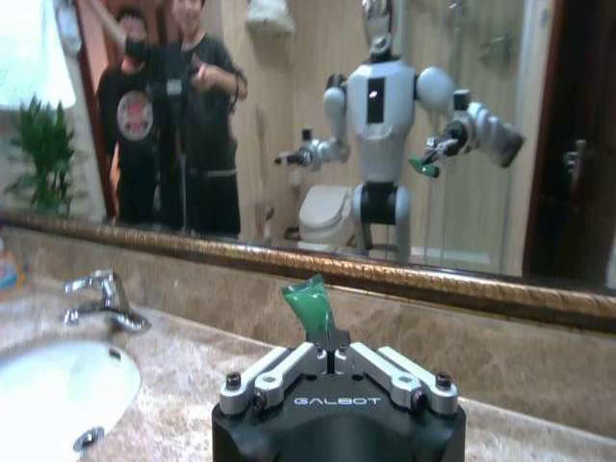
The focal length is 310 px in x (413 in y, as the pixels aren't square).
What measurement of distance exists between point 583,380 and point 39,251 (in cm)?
146.7

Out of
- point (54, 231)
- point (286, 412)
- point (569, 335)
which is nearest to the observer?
point (286, 412)

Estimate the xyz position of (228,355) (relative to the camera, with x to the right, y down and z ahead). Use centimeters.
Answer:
(-18.4, 19.6, 69.4)

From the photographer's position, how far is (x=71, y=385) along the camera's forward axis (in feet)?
2.134

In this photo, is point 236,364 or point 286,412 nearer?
point 286,412

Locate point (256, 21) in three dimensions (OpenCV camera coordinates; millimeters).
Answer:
(-415, -1232, 2362)

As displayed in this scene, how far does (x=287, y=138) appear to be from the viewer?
310.5 cm

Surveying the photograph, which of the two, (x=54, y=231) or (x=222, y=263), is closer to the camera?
(x=222, y=263)

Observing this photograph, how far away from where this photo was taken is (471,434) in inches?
19.47

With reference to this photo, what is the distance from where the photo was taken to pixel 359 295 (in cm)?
59.5

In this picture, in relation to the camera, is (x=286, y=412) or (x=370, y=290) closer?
(x=286, y=412)

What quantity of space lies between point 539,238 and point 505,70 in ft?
4.273

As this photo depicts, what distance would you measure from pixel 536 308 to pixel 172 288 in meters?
0.782

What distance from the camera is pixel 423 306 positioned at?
0.549 metres

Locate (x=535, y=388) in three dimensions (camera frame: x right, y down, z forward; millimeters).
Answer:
(362, 182, 500)

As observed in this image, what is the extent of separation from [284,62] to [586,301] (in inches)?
115.88

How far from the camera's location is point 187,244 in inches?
29.30

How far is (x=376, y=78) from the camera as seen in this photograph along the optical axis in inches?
50.44

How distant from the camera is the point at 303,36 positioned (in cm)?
303.4

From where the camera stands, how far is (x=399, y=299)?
56.4 centimetres

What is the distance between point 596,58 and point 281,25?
6.900 ft

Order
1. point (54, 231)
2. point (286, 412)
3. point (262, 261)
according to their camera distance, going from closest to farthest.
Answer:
point (286, 412) → point (262, 261) → point (54, 231)

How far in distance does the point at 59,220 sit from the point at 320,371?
1.139 metres
